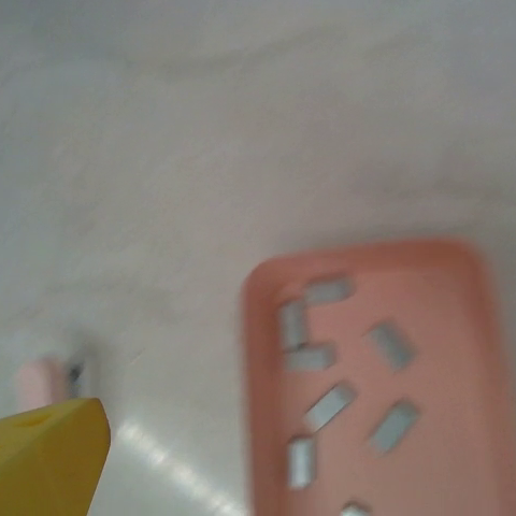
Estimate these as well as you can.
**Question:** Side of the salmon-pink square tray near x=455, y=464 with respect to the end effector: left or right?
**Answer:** Right.

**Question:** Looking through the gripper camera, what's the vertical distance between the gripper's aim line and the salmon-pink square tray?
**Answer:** 13.1 cm down.

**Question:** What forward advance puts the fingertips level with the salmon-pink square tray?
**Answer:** Roughly 9.0 cm.

